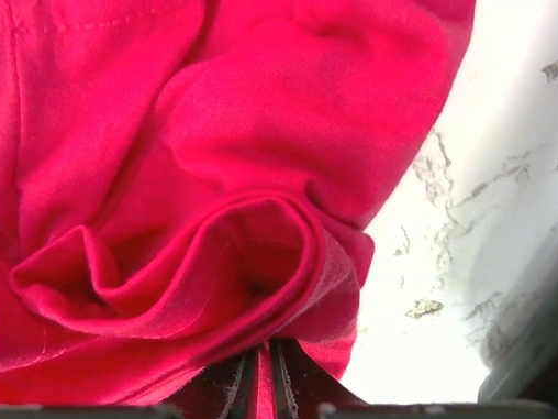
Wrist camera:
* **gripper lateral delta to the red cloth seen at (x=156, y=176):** Left 2.9 centimetres
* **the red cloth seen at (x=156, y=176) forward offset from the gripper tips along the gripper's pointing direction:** 1.2 centimetres
